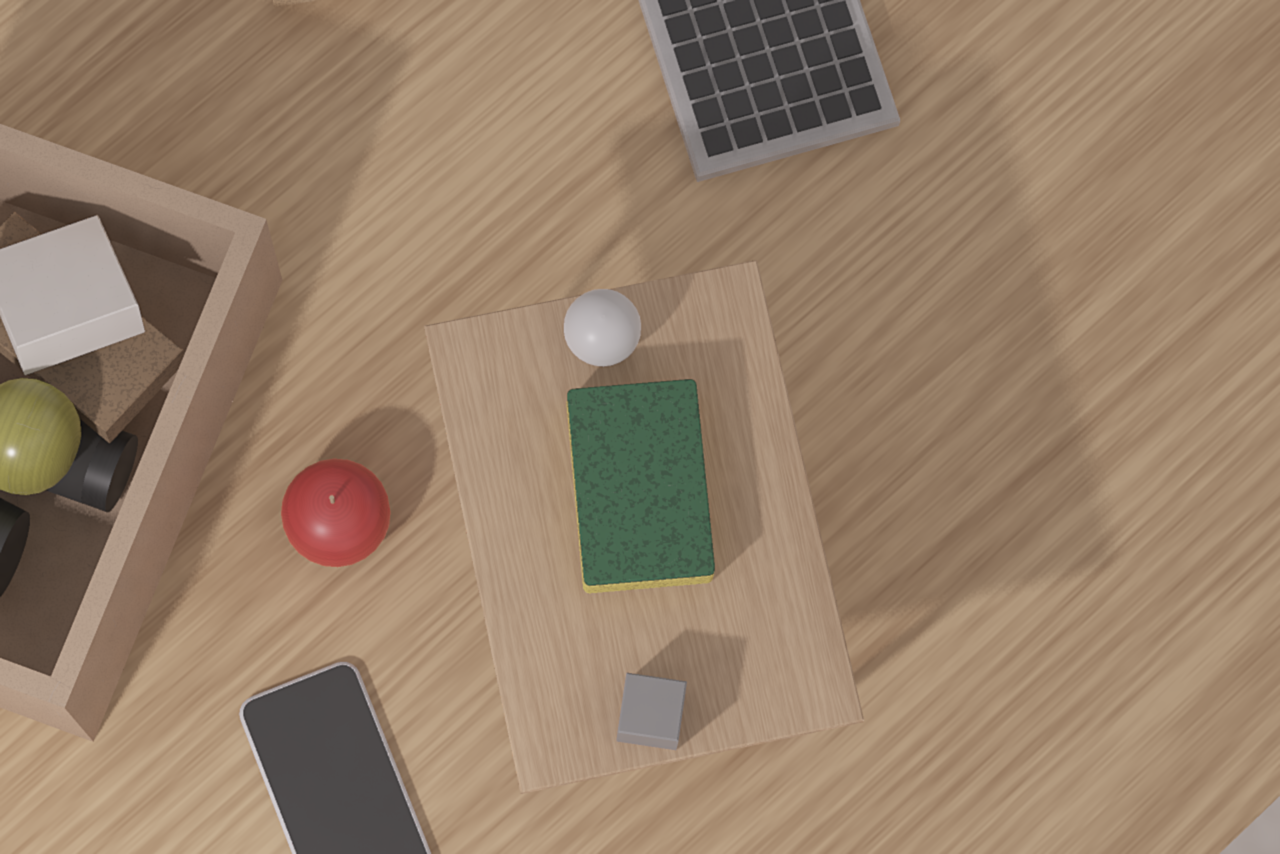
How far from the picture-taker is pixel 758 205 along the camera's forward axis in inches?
79.32

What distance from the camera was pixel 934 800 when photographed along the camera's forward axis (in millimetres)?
1927

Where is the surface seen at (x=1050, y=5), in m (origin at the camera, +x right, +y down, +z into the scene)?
(0.256, -0.262, 2.052)

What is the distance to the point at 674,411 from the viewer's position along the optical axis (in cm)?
180.7

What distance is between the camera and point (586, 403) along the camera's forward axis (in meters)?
1.807

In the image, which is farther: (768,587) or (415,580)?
(415,580)

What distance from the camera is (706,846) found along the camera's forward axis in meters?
1.917

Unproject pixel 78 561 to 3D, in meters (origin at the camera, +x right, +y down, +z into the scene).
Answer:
(-0.331, 0.079, 1.945)

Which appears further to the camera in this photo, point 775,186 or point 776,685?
point 775,186

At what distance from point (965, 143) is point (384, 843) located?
55.6cm

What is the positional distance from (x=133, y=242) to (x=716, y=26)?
37.9 cm

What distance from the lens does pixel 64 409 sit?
1866 millimetres

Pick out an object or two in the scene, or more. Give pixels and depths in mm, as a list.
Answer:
- ball [602, 327]: 1801 mm
- sponge [640, 486]: 1796 mm

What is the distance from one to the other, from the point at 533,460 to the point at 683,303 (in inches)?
4.87

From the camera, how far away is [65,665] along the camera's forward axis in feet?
5.943

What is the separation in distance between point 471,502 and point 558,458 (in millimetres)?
54

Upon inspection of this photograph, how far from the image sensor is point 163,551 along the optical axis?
1927mm

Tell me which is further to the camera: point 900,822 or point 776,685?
point 900,822
